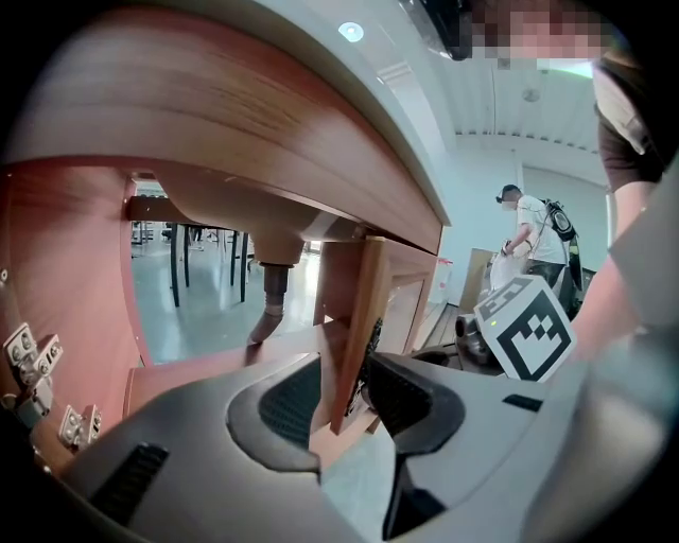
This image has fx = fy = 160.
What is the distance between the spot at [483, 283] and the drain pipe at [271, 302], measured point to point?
2.241 meters

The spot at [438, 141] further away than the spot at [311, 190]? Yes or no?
yes

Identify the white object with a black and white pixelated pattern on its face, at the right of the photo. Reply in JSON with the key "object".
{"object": "marker cube"}

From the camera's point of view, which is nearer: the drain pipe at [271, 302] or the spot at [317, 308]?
the drain pipe at [271, 302]

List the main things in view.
A wooden cabinet with metal hinges, a sink basin with a drain pipe, a black and grey gripper, a cube with a black and white marker, and a person in a cap and white shirt.

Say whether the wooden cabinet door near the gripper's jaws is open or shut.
Open

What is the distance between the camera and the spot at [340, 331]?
0.456 meters

